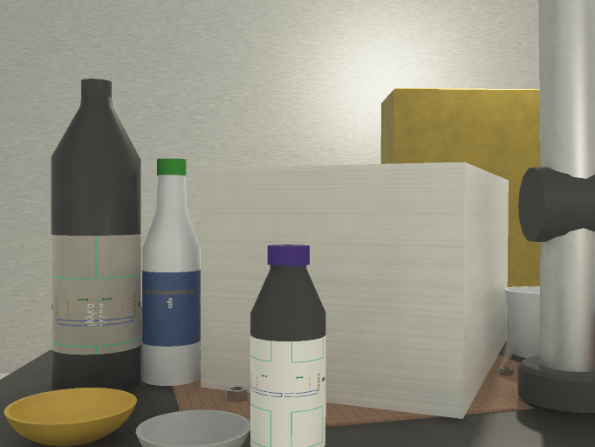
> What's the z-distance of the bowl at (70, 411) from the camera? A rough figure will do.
Around 57 cm.
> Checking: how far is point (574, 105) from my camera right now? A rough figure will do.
Close to 60 cm.
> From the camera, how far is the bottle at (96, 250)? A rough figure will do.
About 65 cm.
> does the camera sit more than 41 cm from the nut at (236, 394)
Yes
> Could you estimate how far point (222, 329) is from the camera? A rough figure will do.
Point (222, 329) sits about 66 cm away.
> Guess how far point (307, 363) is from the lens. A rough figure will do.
Close to 45 cm.
